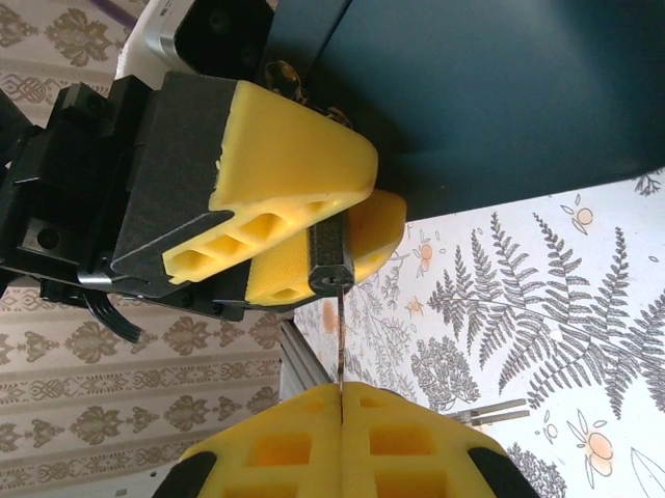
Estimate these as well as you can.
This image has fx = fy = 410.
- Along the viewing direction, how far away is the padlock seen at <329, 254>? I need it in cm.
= 10.3
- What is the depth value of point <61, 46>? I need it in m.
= 0.513
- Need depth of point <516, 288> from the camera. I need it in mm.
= 217
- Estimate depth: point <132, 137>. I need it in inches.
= 5.0
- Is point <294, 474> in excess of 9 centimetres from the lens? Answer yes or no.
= no
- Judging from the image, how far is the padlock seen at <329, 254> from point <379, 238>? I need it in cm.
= 2.2
